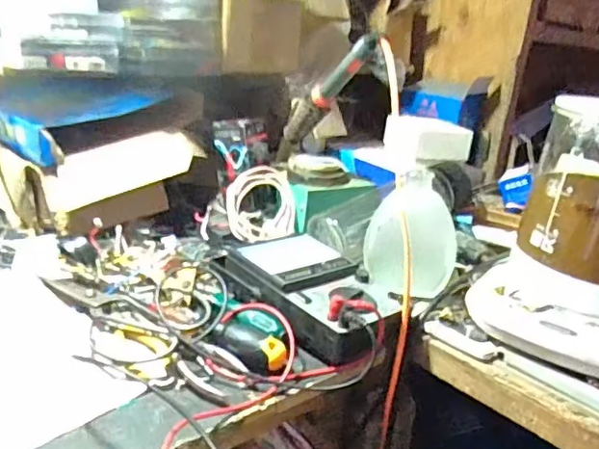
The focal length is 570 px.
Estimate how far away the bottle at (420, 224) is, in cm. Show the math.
Opposite edges: (417, 168), (417, 298)
Real size parallel to the image plane: about 13.5 cm
Size in the image = 298 - 168 = 130 px
Distance = focal length * real size / size in the image = 570 * 13.5 / 130 = 59.2 cm
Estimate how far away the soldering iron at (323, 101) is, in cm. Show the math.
Opposite edges: (376, 32), (275, 160)
Real size parallel to the image plane: about 19.7 cm
Size in the image = sqrt((376 - 275)^2 + (160 - 32)^2) = 163 px
Distance = focal length * real size / size in the image = 570 * 19.7 / 163 = 68.9 cm
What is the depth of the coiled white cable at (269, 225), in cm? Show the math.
Opposite edges: (260, 165), (260, 241)
Real size parallel to the image plane: about 9.6 cm
Size in the image = 241 - 165 = 76 px
Distance = focal length * real size / size in the image = 570 * 9.6 / 76 = 72.0 cm
